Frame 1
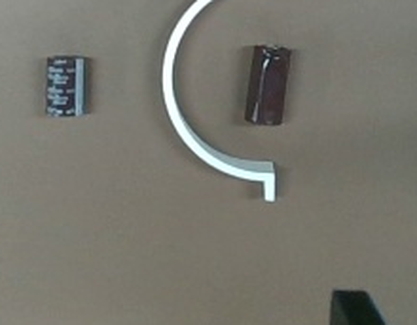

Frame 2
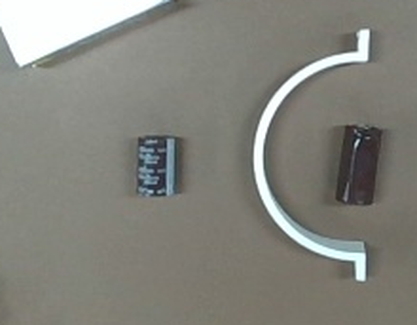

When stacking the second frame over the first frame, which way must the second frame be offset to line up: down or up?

Up

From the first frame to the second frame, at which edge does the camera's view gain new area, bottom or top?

Top

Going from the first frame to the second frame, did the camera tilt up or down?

Up

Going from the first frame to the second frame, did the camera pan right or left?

Left

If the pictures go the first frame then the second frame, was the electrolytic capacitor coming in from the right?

No

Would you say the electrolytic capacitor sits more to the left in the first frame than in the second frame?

Yes

